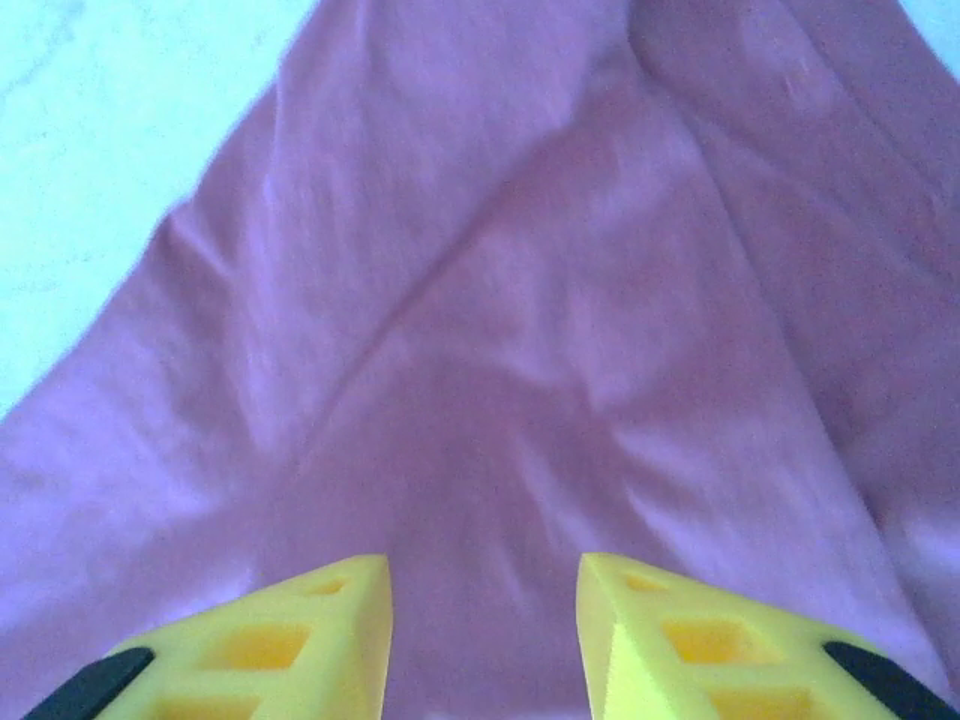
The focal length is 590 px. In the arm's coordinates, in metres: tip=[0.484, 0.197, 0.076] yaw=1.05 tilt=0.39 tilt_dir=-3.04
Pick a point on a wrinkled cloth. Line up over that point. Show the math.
Wrinkled cloth: at (537, 284)
Spot straight below the gripper: (536, 467)
Offset right in the image ~ 0.000 m
Offset up in the image ~ 0.046 m
Image right, in the arm's axes = (cos(yaw), sin(yaw)) = (cos(1.05), sin(1.05)) = (0.498, 0.867)
Image up, in the arm's axes = (-sin(yaw), cos(yaw)) = (-0.867, 0.498)
Move = offset right * image right + offset up * image up = 0.000 * (0.498, 0.867) + 0.046 * (-0.867, 0.498) = (-0.040, 0.023) m
New position = tip + move = (0.484, 0.197) + (-0.040, 0.023) = (0.444, 0.220) m
Length of the move = sqrt((-0.040)**2 + 0.023**2) = 0.046 m
Already lined up (within 0.02 m)? 0.046 >= 0.02, so no
